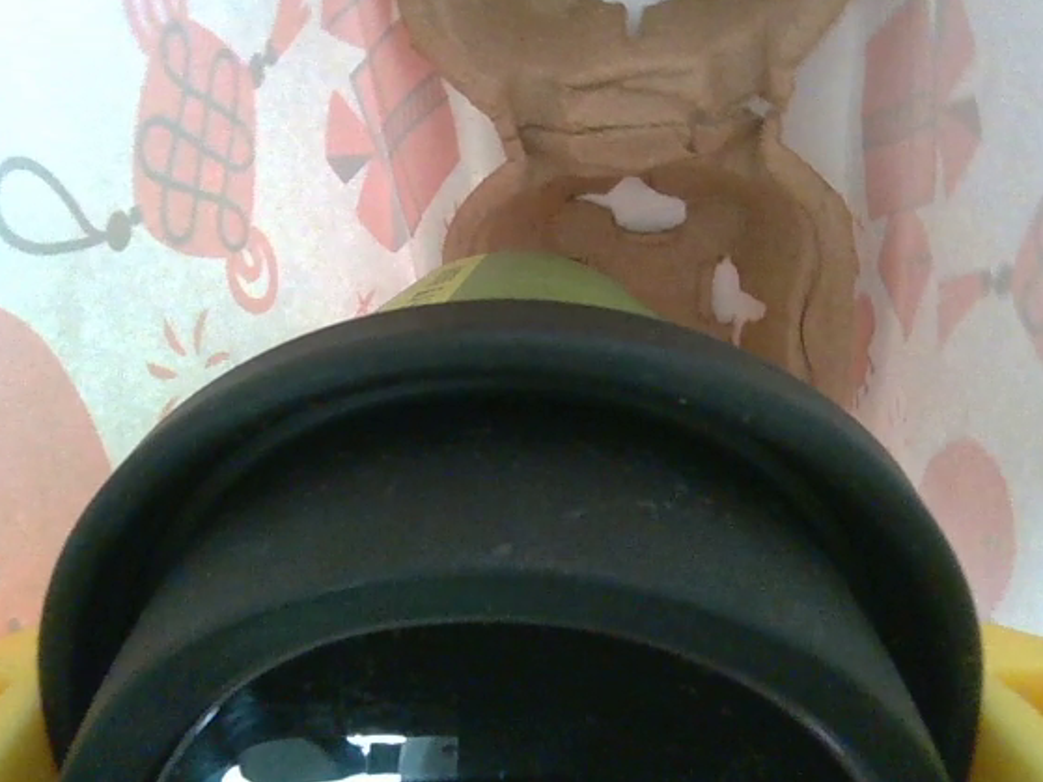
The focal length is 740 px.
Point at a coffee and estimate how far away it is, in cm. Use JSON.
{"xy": [517, 469], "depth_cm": 6.2}
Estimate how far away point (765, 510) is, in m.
0.067
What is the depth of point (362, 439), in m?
0.068
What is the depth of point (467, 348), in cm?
6.4
